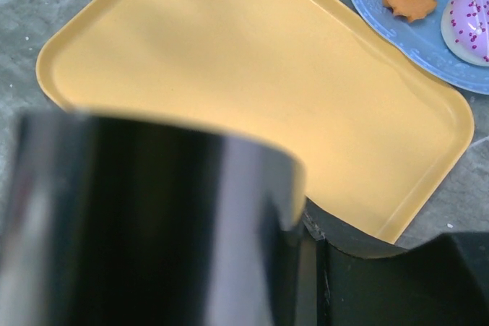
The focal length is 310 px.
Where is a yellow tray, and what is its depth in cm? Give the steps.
Position in the image: (245, 56)
Edge pixels: (90, 4), (459, 156)
Size in pixels = sqrt((459 - 90)**2 + (156 - 4)**2) = 399 px
True size ~ 33.2 cm
Distance from the camera = focal length * true size / size in pixels = 310 * 33.2 / 399 = 25.8 cm
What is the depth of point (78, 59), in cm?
26.7
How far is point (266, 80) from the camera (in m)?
0.26
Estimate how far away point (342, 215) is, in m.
0.24
